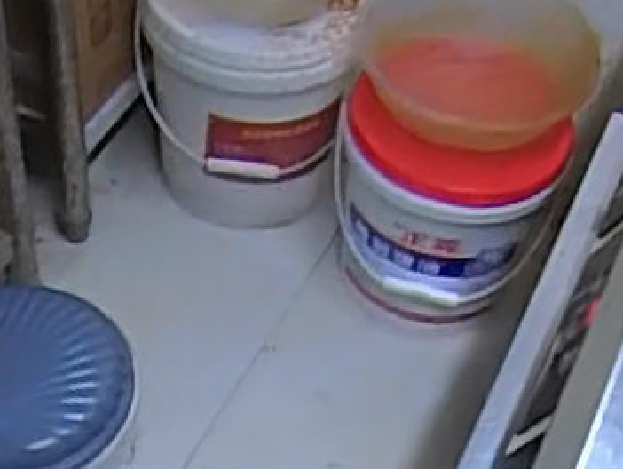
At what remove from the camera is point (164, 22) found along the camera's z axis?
1.647 metres

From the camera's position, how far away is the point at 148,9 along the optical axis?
1.644 metres

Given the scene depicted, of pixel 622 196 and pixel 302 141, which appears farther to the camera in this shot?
pixel 302 141

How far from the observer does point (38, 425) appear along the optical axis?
1262 millimetres

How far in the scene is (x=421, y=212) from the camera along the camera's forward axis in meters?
1.645

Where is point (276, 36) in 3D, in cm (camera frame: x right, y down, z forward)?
(-4.9, -27.2, 168.9)

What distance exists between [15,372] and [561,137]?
2.468 feet

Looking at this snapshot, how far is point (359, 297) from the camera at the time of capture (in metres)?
1.819

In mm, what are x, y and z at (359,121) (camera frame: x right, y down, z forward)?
(62, -146, 1595)

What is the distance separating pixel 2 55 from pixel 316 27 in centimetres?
49.0

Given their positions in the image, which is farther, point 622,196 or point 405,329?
point 405,329

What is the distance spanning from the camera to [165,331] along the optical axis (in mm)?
1897

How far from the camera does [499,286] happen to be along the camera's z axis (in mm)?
1747

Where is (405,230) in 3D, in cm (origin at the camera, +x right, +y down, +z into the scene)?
(12.7, -0.6, 167.1)

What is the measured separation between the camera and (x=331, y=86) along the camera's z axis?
173.1 cm

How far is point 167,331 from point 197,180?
0.244 meters

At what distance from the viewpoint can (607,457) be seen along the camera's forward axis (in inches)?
22.51

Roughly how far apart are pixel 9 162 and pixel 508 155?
0.648 m

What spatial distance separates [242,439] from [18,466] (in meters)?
0.528

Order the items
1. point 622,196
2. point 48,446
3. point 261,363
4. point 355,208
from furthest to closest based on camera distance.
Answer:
point 261,363, point 355,208, point 48,446, point 622,196

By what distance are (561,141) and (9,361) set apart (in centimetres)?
75.1

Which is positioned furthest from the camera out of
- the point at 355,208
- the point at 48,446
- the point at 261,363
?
the point at 261,363

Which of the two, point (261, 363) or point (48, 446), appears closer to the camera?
point (48, 446)
